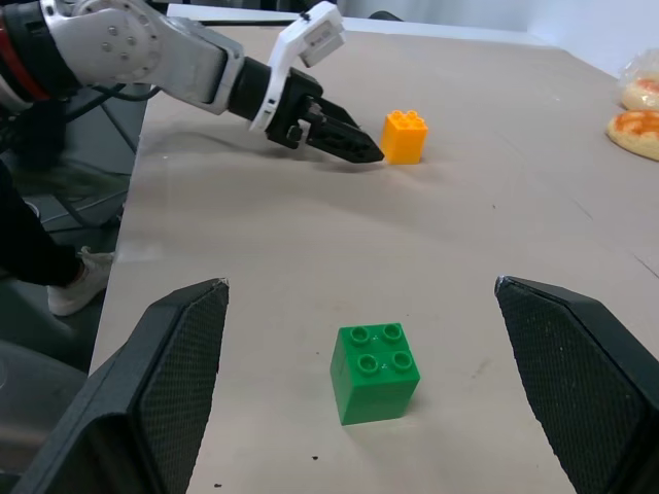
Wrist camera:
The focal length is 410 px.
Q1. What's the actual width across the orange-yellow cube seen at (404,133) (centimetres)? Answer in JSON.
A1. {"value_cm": 3.9}

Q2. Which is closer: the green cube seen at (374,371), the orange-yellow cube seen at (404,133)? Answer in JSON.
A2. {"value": "green cube"}

